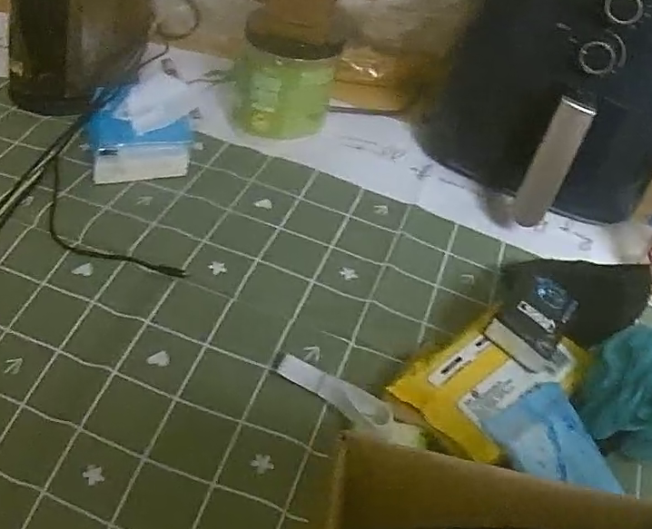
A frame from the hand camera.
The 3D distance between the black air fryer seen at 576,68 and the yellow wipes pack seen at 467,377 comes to 31.5 centimeters.
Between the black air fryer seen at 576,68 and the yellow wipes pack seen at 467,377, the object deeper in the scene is the black air fryer.
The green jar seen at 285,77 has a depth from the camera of 62.1 centimeters.
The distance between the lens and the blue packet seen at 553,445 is 41.9 centimeters.
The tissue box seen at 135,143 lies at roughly 58.0 centimeters from the camera.
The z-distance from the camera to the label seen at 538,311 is 46.7 centimeters.
